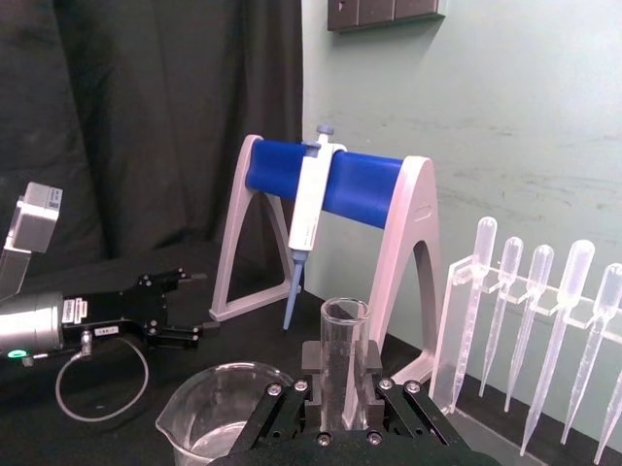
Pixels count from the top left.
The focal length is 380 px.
what depth is the surface at [318, 18] at
Use cm. Round it. Digits only.
88
Which is the closer of the two, the surface at [581, 430] or the surface at [429, 370]?
surface at [429, 370]
Tell me how far into the scene the surface at [92, 414] sits, measured from the camera. Use cm. Round it. Digits only.
41
Give me the direct distance from the surface at [92, 414] to the surface at [328, 28]. Use cm. Round it. Digits only.
82
How far does the surface at [474, 313] sit from the surface at [318, 18]? Use cm. Round it. Digits only.
79
Depth reading at the surface at [328, 28]? Use cm. Round it. Digits only.
83
How far is the surface at [474, 313] from where the picture was taken? Use cm. Round it. Digits only.
35
depth from camera for the surface at [124, 63]
Use cm. Round it. Digits only.
71
